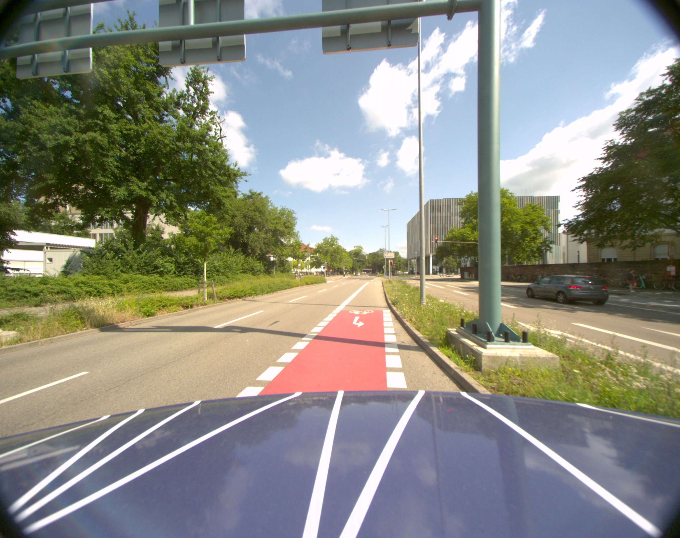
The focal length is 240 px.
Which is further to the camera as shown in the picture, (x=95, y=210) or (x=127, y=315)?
(x=95, y=210)

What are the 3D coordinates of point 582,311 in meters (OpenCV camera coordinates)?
(10.84, 1.77, 10.73)

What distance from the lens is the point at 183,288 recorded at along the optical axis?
1749 centimetres

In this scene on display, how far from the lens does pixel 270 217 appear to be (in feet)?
100

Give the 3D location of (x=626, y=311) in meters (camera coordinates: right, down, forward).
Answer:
(13.06, 1.82, 10.95)

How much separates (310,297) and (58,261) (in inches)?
1236

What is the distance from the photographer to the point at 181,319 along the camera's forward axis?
9.28 metres

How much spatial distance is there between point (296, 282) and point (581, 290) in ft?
65.3

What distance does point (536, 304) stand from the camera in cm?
1280

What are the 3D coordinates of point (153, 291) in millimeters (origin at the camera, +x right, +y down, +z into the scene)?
(-11996, 1288, 15214)

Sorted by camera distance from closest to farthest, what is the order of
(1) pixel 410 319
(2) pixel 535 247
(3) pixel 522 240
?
(1) pixel 410 319 → (2) pixel 535 247 → (3) pixel 522 240

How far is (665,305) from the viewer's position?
12855mm

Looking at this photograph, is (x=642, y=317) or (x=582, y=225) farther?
(x=582, y=225)

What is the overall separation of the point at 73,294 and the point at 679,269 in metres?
37.3

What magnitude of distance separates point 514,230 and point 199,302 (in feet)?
133

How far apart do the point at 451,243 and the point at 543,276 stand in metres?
15.0

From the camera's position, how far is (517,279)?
32.6 meters

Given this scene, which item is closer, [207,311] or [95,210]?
[207,311]

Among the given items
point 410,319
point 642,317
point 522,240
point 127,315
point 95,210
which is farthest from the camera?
point 522,240

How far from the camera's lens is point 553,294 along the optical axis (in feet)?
41.7

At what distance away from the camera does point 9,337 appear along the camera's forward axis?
5.60m

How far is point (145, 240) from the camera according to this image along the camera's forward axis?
16519mm

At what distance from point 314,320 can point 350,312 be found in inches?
76.3
